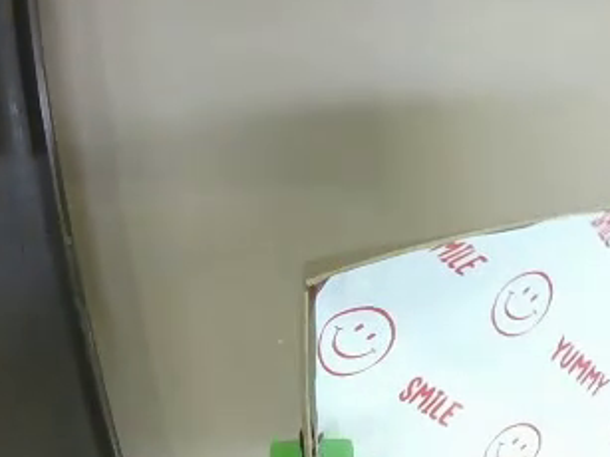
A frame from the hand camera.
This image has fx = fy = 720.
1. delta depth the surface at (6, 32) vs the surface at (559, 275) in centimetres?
11.4 centimeters
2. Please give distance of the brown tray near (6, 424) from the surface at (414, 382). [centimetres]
24.3 centimeters
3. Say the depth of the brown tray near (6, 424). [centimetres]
32.1 centimeters
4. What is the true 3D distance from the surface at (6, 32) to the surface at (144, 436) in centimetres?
19.7 centimeters
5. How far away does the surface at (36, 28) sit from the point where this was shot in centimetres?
28.0 centimeters
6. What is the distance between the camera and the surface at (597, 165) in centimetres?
31.8 centimeters
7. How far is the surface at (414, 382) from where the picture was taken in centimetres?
15.6 centimeters
